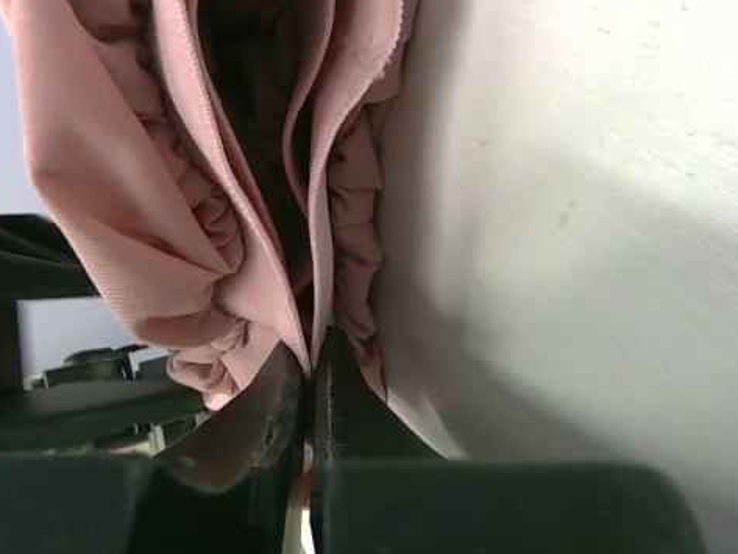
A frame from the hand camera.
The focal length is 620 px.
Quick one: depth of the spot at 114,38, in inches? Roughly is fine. I'd estimate 5 inches.
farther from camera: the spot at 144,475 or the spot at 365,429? The spot at 365,429 is further away.
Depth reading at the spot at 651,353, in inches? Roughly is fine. Maybe 3 inches.
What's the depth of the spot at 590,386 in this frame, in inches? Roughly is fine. Looks like 3 inches.
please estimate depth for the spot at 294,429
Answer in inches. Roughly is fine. Depth: 3 inches.
